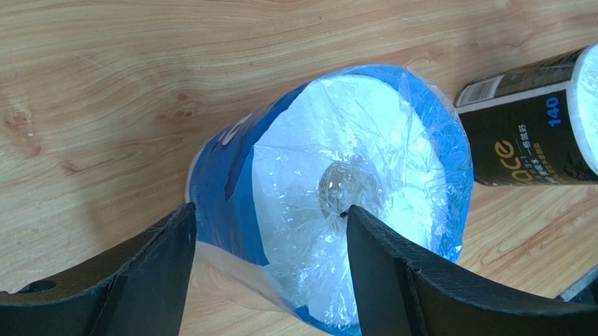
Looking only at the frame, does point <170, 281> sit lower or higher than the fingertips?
lower

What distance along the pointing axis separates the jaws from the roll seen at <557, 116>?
11.1 cm

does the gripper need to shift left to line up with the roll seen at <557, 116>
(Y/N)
N

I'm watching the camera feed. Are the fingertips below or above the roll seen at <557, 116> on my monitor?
below

